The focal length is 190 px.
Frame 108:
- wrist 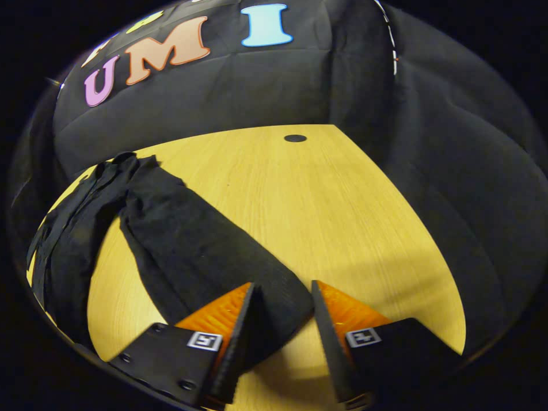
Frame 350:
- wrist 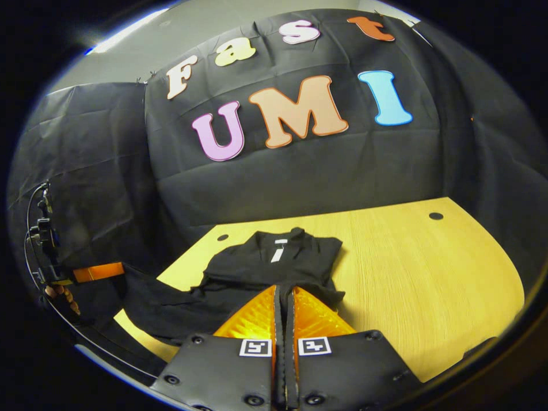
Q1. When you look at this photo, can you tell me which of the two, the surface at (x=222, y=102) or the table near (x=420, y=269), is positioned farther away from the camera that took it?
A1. the surface at (x=222, y=102)

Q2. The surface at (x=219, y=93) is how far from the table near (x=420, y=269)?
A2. 107.2 centimetres

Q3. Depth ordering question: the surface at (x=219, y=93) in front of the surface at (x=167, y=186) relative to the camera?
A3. yes

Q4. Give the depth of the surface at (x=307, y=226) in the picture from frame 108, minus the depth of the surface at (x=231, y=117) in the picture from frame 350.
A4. -56.7 centimetres

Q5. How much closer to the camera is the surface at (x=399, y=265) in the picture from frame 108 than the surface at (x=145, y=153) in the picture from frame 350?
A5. 79.7 centimetres

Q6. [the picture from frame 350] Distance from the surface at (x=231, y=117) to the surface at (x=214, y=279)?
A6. 76.2 centimetres

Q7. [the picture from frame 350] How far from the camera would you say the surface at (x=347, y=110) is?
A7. 63.9 centimetres

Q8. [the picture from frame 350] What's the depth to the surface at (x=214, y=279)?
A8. 44.6 centimetres

